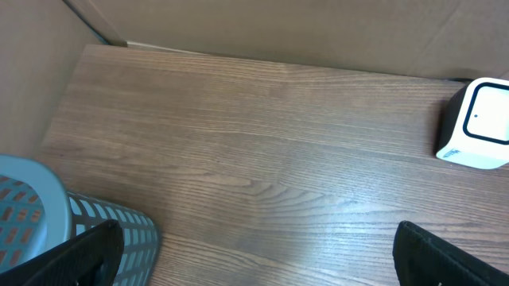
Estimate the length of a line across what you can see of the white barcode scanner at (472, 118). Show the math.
Real span: about 14.1 cm
Edges: (472, 81), (472, 167)
Apparent span = 167 - 81 = 86 px
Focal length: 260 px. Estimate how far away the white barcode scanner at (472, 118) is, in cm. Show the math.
Depth = focal length * real span / apparent span = 260 * 14.1 / 86 = 42.6 cm
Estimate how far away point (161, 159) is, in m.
0.515
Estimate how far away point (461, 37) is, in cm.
39.7
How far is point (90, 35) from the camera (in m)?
0.665
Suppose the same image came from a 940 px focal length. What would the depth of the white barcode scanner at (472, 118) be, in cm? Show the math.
Depth = focal length * real span / apparent span = 940 * 14.1 / 86 = 154.1 cm
